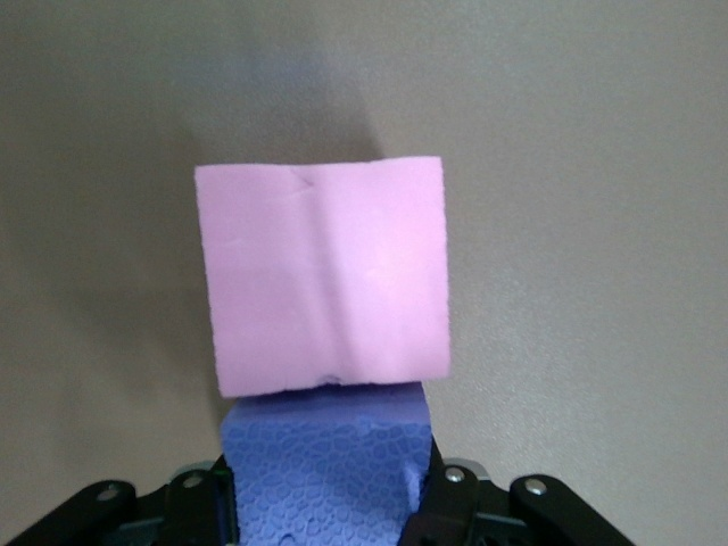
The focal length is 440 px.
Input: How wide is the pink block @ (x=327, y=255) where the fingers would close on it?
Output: 6.2 centimetres
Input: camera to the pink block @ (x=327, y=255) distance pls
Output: 11.3 centimetres
